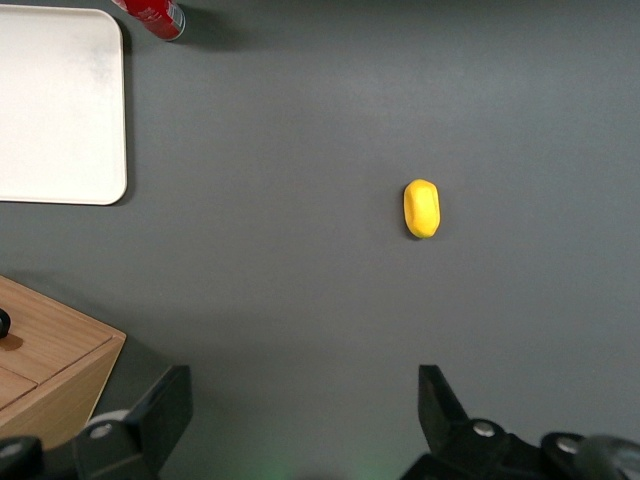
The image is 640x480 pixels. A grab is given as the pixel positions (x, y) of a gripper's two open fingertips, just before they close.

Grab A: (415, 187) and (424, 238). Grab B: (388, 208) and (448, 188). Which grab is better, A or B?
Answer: B

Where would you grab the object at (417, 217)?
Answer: [[397, 211], [442, 206]]

